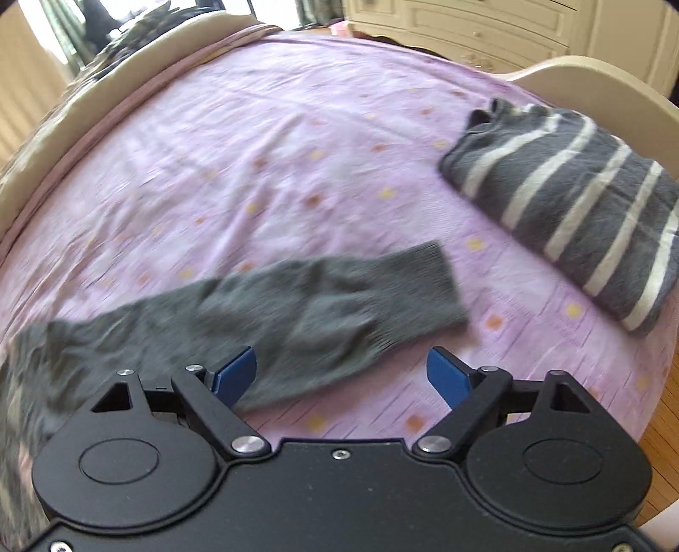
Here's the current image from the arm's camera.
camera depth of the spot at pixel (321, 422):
16.4 centimetres
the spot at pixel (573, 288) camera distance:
16.7 centimetres
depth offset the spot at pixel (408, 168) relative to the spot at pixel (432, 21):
-77.4 centimetres
